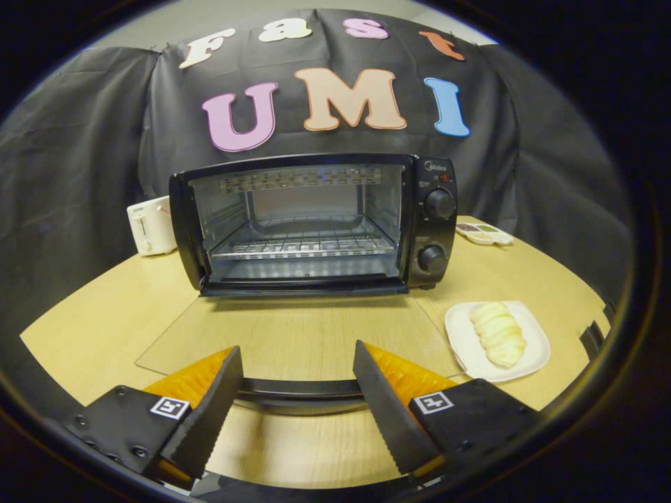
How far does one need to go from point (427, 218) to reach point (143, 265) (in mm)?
611

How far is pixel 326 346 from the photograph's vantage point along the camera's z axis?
0.221 meters

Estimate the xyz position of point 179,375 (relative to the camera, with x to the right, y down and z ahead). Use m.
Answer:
(-0.078, 0.074, 0.080)

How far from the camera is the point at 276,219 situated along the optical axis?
463 millimetres

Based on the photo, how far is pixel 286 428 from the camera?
12.5 centimetres

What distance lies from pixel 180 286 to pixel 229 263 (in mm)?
138

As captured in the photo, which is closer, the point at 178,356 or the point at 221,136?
the point at 178,356

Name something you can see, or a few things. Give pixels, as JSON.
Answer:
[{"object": "plate", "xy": [537, 349]}, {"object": "bench", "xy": [86, 327]}]

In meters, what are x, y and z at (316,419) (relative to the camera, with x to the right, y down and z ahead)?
(-0.009, 0.156, 0.137)

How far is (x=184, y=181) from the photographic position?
0.210 metres

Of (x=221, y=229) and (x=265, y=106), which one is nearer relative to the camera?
(x=221, y=229)

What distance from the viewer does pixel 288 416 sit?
13.9 cm

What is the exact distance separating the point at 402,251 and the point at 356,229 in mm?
179

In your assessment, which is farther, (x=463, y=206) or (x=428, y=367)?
(x=463, y=206)

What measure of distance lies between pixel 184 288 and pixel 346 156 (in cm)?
34.5

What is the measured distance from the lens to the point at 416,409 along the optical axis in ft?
0.208

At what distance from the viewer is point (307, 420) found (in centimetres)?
13.5

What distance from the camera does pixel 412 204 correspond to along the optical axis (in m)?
0.250
